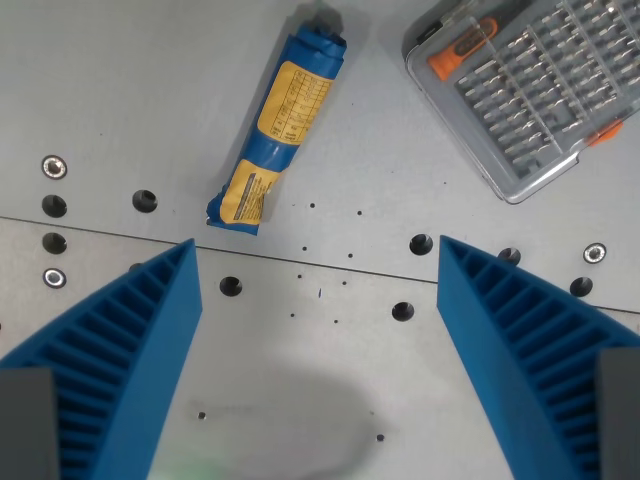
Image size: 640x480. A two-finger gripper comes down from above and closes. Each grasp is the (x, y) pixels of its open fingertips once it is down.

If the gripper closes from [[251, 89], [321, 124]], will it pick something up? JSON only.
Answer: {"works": true}

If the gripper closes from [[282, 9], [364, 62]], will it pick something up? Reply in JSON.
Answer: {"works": false, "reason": "off_balance"}

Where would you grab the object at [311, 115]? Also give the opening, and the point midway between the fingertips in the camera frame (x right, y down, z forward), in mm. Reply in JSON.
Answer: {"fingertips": [[236, 114], [311, 151]], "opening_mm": 57, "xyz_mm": [-33, -78, 420]}

